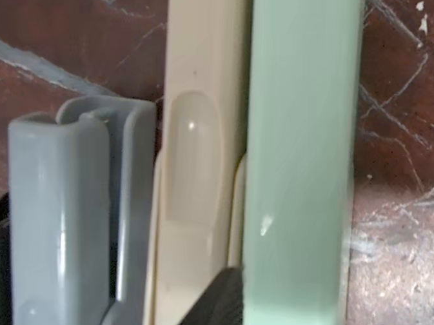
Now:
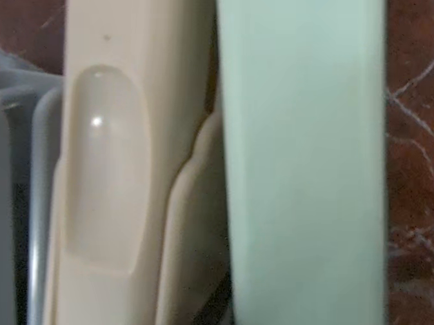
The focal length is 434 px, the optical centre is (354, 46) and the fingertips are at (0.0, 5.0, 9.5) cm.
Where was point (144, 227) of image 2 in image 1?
[219, 201]
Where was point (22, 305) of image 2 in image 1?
[114, 268]
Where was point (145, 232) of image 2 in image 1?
[219, 204]
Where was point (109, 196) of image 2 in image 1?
[196, 179]
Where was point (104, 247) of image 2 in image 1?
[193, 215]
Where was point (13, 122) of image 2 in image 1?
[109, 133]
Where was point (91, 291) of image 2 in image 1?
[184, 245]
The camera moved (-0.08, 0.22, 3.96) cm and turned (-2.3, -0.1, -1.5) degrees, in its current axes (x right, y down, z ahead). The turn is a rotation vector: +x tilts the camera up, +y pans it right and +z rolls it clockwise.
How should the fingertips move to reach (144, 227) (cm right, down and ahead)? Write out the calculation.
Same point in image 1: (219, 201)
Lens distortion: small
With the camera's turn undone = (219, 201) rotated by (2.3, 0.1, 1.5) degrees = (218, 178)
Parallax in x = 218 − 144 = 74 px
Pixels from centre = 218 − 354 = -136 px
Depth = (focal length × move right − pixels from centre × move ahead) ÷ parallax = (434 × (-0.08) − (-136) × 3.96) ÷ 74 = (-34.72 − (-538.56)) ÷ 74 = 503.84 ÷ 74 = 6.8 cm
Right of the camera = (x − centre x) × depth ÷ focal length = (144 − 354) × 6.8 ÷ 434 = -3.3 cm
Down from the camera = (y − centre y) × depth ÷ focal length = (227 − 46) × 6.8 ÷ 434 = 2.8 cm
Offset = (right, down, depth) − fingertips = (-3.3, 2.8, 6.8) − (0.0, 5.0, 9.5) = (-3.3, -2.2, -2.7) cm
Would the fingertips close on that exact spot? no
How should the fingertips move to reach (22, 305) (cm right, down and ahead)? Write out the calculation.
Same point in image 1: (114, 268)
Lens distortion: small
With the camera's turn undone = (114, 268) rotated by (2.3, 0.1, 1.5) degrees = (114, 240)
Parallax in x = 114 − 22 = 92 px
Pixels from centre = 114 − 354 = -240 px
Depth = (focal length × move right − pixels from centre × move ahead) ÷ parallax = (434 × (-0.08) − (-240) × 3.96) ÷ 92 = (-34.72 − (-950.4)) ÷ 92 = 915.68 ÷ 92 = 10.0 cm
Right of the camera ≈ -7.6 cm
Down from the camera ≈ 5.6 cm
Offset = (right, down, depth) − fingertips = (-7.6, 5.6, 10.0) − (0.0, 5.0, 9.5) = (-7.6, 0.6, 0.5) cm
Would the fingertips close on that exact spot? no
